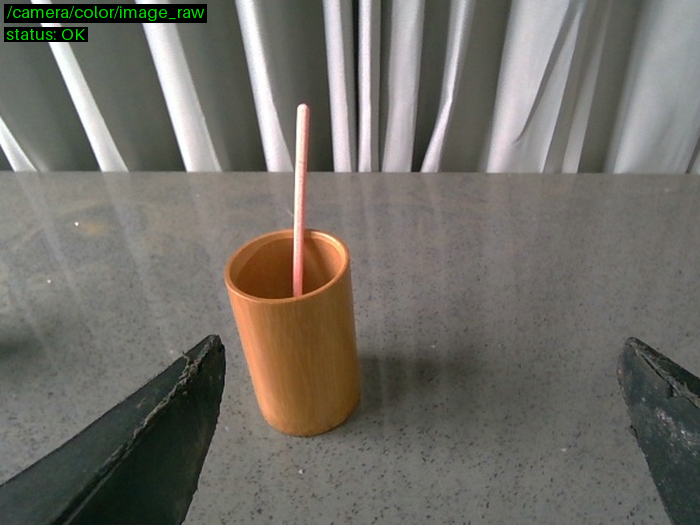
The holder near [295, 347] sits 0.209 m from the gripper's fingertips.
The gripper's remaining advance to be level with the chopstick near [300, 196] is 0.229 m.
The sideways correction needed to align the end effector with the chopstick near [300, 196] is 0.066 m left.
